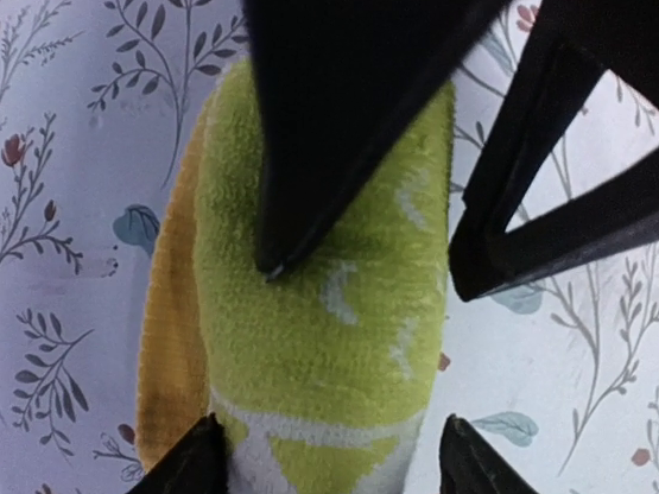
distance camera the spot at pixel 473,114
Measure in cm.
11.0 centimeters
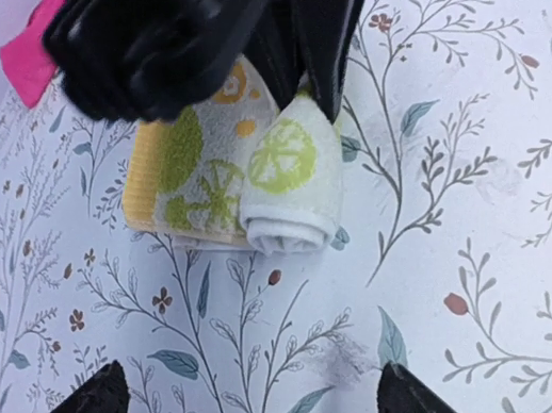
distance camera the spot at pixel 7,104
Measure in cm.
39.8 centimeters
